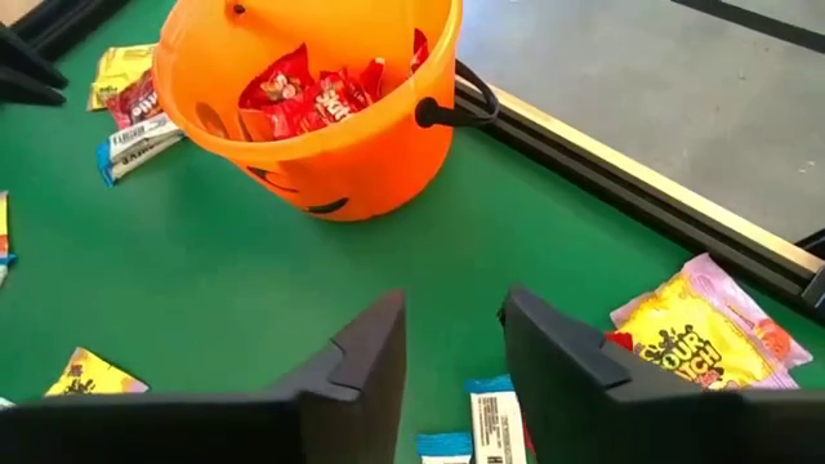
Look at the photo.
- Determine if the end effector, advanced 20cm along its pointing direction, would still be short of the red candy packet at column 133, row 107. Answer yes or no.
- Yes.
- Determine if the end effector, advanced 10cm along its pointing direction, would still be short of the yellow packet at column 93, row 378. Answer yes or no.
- Yes.
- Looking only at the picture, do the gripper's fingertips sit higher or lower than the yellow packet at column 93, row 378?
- Higher.
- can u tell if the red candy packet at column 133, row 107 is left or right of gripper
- Left.
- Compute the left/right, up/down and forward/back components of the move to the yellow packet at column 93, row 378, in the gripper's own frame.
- 10.0in to the left, 6.1in down, 6.1in forward.
